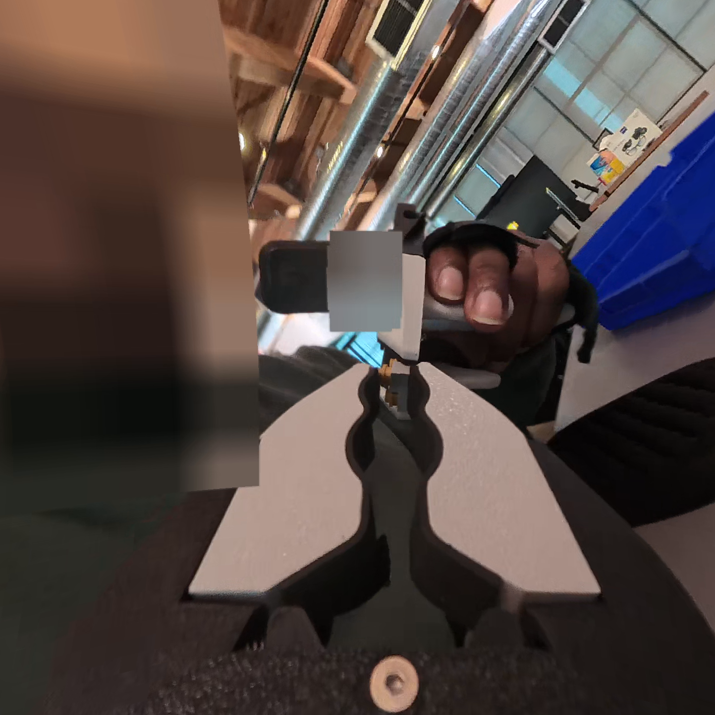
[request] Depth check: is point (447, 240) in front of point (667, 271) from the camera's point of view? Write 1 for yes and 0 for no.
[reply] 1
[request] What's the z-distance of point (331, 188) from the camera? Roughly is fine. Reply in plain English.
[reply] Depth: 416 cm.
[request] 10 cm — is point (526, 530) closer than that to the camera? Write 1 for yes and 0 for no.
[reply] 1
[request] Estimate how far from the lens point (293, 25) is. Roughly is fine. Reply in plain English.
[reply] The depth is 348 cm.
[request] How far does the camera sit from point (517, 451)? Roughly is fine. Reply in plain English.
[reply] 9 cm or so.
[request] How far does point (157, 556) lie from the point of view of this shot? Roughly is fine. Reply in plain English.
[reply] It's about 7 cm away.
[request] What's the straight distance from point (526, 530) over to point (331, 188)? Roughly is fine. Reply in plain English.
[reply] Close to 441 cm.
